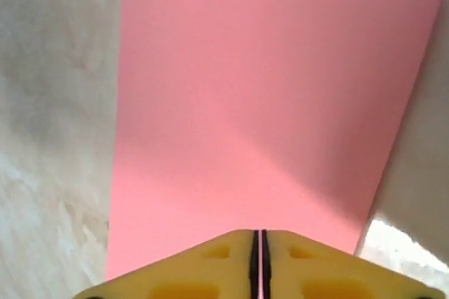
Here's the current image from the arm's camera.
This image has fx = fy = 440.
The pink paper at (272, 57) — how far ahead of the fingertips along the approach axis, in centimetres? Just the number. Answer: 3.3
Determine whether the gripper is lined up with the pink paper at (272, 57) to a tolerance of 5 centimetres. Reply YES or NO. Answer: YES
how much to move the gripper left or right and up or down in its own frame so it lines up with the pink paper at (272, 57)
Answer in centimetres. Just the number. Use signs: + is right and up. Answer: [0.3, 3.1]
